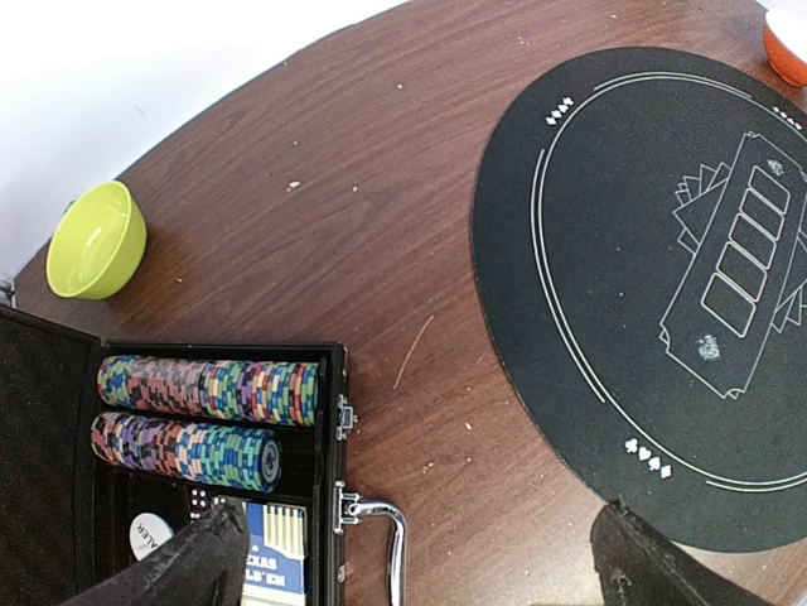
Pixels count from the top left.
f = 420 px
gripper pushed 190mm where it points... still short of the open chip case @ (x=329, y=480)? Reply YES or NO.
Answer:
NO
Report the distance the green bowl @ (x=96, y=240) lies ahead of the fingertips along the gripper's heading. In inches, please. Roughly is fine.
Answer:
10in forward.
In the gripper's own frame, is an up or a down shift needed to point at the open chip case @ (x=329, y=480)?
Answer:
The gripper should go down.
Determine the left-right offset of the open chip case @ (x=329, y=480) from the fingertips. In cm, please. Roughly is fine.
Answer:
Probably 5cm left.
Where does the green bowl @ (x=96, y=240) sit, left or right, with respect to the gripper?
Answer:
Left, as far as I can tell.
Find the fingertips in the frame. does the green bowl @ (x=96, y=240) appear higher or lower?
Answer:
The green bowl @ (x=96, y=240) is higher in the frame.
